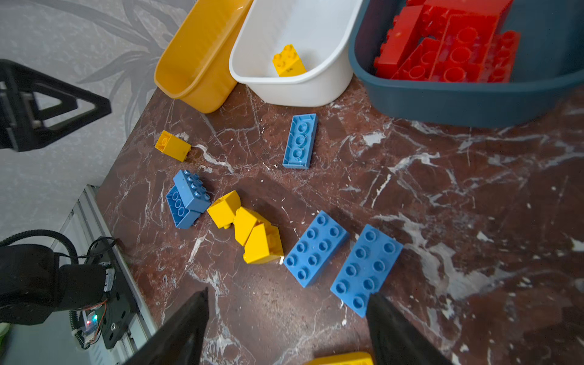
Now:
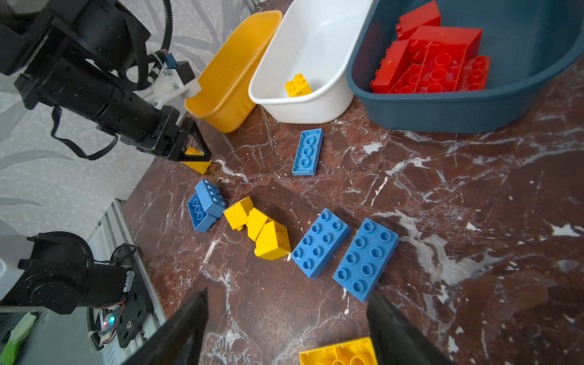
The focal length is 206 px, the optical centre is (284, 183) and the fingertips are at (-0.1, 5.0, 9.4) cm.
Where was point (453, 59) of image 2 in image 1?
[478, 35]
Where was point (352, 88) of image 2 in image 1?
[354, 69]
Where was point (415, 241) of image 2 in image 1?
[420, 250]
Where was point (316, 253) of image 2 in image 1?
[312, 262]
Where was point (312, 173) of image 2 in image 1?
[305, 166]
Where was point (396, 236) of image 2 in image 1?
[401, 247]
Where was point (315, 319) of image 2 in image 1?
[311, 328]
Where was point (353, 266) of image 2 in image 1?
[353, 279]
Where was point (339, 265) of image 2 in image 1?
[337, 275]
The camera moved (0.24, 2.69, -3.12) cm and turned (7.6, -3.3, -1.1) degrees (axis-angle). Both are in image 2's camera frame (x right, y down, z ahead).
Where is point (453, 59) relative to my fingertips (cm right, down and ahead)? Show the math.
Match in image 1: (478, 35)
Lens distortion: small
Without the rotation = (478, 35) rotated by (-7.6, 3.3, 1.1) degrees = (487, 70)
Disparity in x = 487 - 453 = 34 px
Pixels from centre = 487 - 284 = 203 px
Depth = (focal length * move right - pixels from centre * move ahead) / disparity = (206 * 0.24 - 203 * (-3.12)) / 34 = (49.44 - (-633.36)) / 34 = 682.8 / 34 = 20.1 cm
Right of the camera ~ 16.6 cm
Down from the camera ~ -11.5 cm
From the fingertips = (right, down, depth) - fingertips = (16.6, -11.5, 20.1) - (-0.1, 5.0, 9.4) = (16.7, -16.5, 10.7) cm
Between the fingers? no
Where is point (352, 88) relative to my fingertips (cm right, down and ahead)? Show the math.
Match in image 1: (354, 69)
Lens distortion: small
Without the rotation = (354, 69) rotated by (-7.6, 3.3, 1.1) degrees = (365, 102)
Disparity in y = 102 - 88 = 14 px
Pixels from centre = 102 - 183 = -81 px
Depth = (focal length * move down - pixels from centre * move ahead) / disparity = (206 * 2.69 - (-81) * (-3.12)) / 14 = (554.14 - 252.72) / 14 = 301.42 / 14 = 21.5 cm
Right of the camera ~ 7.1 cm
Down from the camera ~ -9.4 cm
From the fingertips = (right, down, depth) - fingertips = (7.1, -9.4, 21.5) - (-0.1, 5.0, 9.4) = (7.2, -14.4, 12.1) cm
Between the fingers? no
